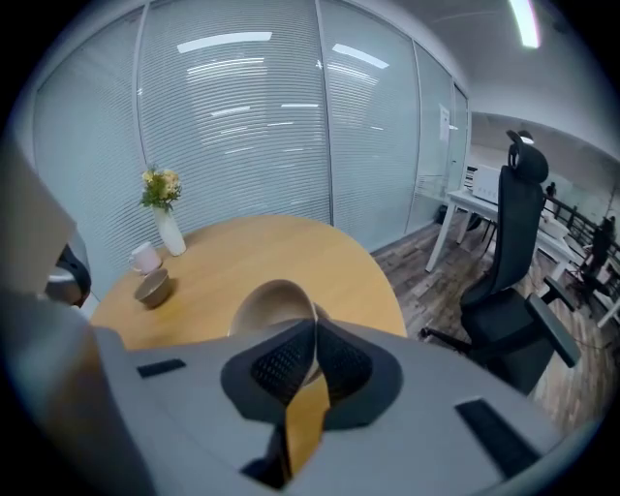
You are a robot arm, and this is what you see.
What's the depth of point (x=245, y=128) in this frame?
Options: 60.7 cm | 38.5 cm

60.7 cm

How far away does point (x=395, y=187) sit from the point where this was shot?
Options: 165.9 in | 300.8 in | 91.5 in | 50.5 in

50.5 in

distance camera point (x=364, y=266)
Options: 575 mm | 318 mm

318 mm

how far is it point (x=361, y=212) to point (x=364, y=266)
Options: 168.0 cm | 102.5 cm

102.5 cm

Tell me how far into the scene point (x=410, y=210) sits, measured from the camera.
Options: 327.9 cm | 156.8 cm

156.8 cm

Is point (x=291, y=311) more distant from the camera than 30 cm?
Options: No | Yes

No

